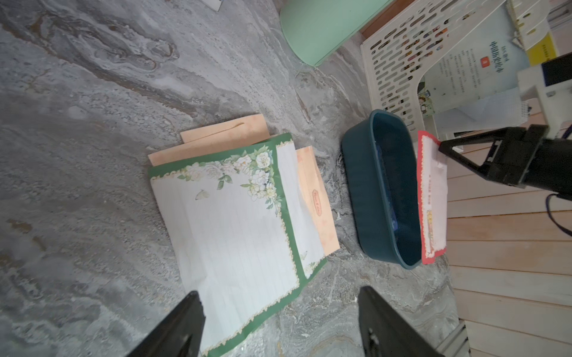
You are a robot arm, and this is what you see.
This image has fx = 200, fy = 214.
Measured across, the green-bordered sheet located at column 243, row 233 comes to 151 mm.
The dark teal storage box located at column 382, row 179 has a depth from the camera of 292 mm.
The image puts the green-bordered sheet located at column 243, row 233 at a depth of 200 mm.
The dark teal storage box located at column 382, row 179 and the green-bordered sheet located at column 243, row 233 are 214 mm apart.
